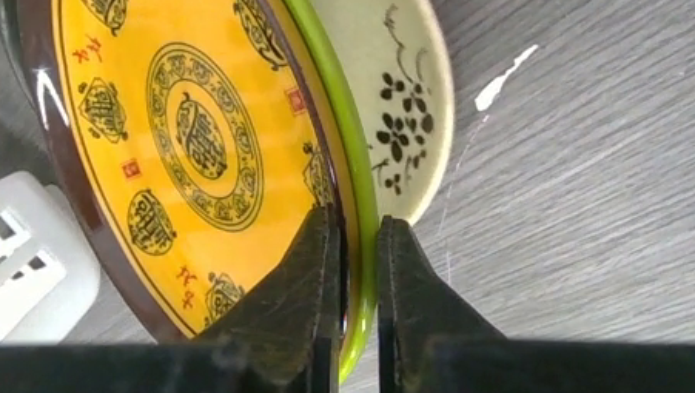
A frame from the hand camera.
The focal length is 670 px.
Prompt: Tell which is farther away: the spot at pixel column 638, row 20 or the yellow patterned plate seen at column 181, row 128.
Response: The yellow patterned plate seen at column 181, row 128.

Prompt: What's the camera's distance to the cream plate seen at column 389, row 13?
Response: 7.1 inches.

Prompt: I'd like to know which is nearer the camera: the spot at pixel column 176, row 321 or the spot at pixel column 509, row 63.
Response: The spot at pixel column 509, row 63.

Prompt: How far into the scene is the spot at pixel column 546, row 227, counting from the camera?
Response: 8.2 inches.

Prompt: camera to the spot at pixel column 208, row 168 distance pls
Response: 8.1 inches.

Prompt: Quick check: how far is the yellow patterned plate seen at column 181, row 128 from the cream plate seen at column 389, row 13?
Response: 2.9 inches.

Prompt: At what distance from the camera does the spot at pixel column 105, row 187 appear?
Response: 8.8 inches.

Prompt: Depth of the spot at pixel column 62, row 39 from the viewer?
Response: 8.0 inches.

